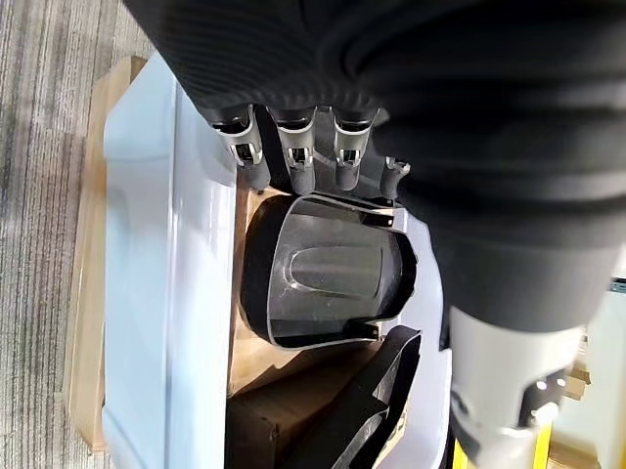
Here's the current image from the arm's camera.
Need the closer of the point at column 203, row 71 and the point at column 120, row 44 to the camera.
the point at column 203, row 71

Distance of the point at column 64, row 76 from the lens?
20.8 inches

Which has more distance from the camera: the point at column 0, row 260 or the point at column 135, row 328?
the point at column 0, row 260

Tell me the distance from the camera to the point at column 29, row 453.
20.5 inches

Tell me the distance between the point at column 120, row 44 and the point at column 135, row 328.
23.8 inches

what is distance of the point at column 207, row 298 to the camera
6.0 inches

